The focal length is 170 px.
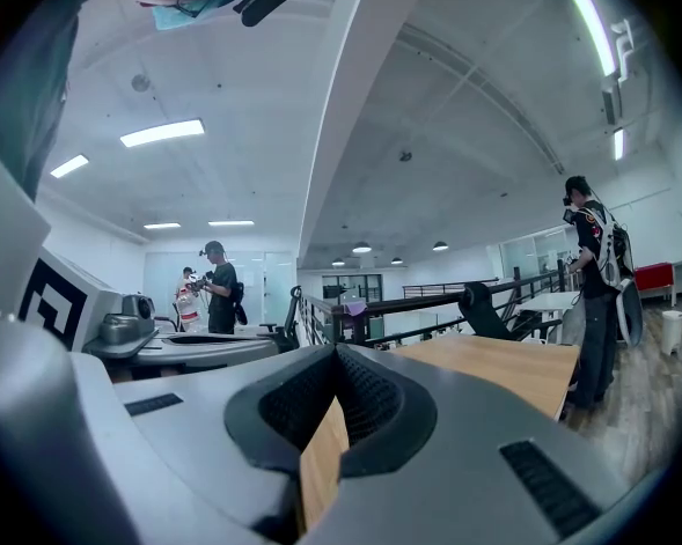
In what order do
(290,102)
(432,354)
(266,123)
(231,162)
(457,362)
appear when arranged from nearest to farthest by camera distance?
1. (457,362)
2. (432,354)
3. (290,102)
4. (266,123)
5. (231,162)

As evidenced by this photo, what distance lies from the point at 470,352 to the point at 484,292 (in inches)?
26.68

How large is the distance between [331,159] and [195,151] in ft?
9.997

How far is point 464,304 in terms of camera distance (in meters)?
1.081

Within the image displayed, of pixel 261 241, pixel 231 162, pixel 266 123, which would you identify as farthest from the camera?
pixel 261 241

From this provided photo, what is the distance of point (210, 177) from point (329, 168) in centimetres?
340.3

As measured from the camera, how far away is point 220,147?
230.4cm

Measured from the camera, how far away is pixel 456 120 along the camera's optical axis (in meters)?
1.859

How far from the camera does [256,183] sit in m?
3.474

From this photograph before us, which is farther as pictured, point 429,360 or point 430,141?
point 430,141

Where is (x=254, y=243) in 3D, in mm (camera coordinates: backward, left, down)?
(-5342, 2861, -932)

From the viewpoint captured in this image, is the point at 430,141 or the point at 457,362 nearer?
the point at 457,362

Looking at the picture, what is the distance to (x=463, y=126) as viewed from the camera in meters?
1.936

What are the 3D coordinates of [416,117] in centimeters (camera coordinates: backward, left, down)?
(-193.9, -114.3, -230.6)

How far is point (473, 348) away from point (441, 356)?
7.85 inches

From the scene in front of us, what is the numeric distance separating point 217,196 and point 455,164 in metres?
5.608

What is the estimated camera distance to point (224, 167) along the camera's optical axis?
279.6cm

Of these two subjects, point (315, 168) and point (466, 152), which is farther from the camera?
point (466, 152)

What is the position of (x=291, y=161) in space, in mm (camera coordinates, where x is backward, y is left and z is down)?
(-2956, 973, -2160)

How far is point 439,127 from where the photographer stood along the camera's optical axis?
205.7 cm

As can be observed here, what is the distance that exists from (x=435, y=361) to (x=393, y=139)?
10.310 feet

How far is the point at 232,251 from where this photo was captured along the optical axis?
5.091 m

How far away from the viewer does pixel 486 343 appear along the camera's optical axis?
0.782 m
